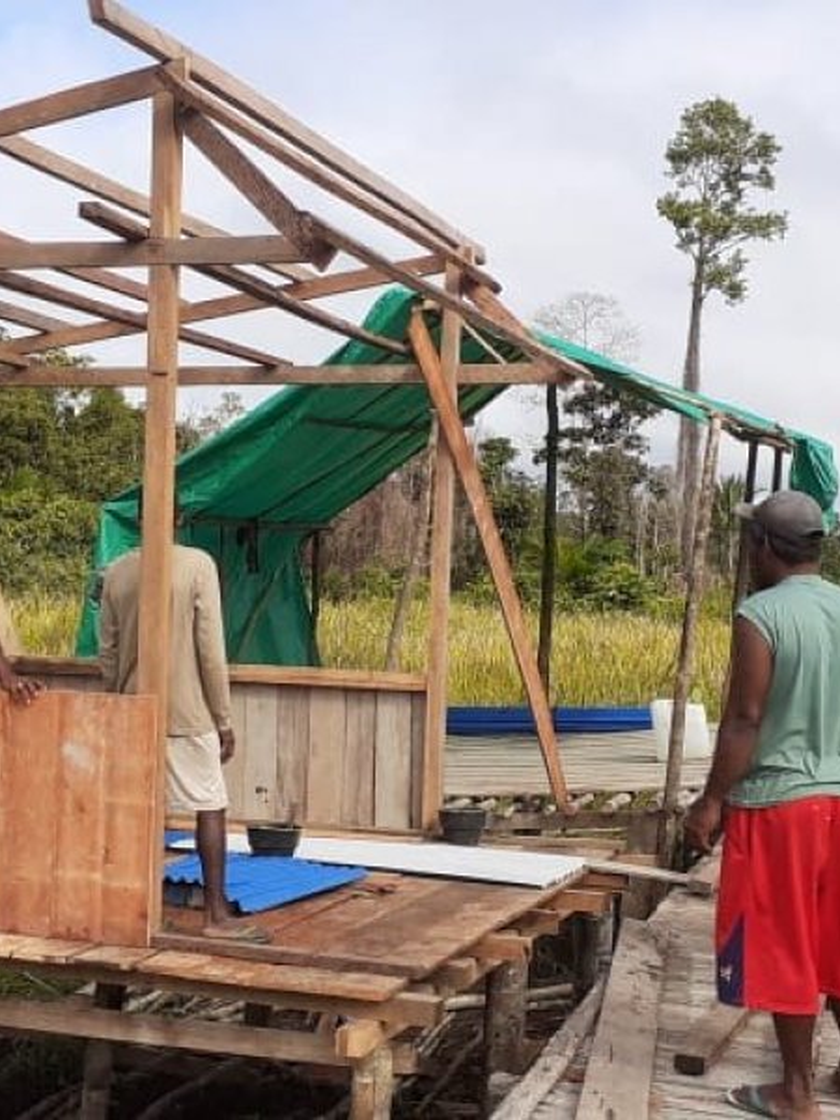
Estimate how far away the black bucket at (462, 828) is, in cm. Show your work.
Edge pixels: (439, 824), (486, 824)
True size ≈ 19.9 cm
Size in the image = 486 - 439 = 47 px
Focal length ≈ 1700 px
Distance from the camera = focal length × true size / size in the image = 1700 × 19.9 / 47 = 719.8 cm
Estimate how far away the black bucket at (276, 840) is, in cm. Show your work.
Edge pixels: (247, 839), (299, 839)
True size ≈ 19.5 cm
Size in the image = 299 - 247 = 52 px
Distance from the camera = focal length × true size / size in the image = 1700 × 19.5 / 52 = 637.5 cm
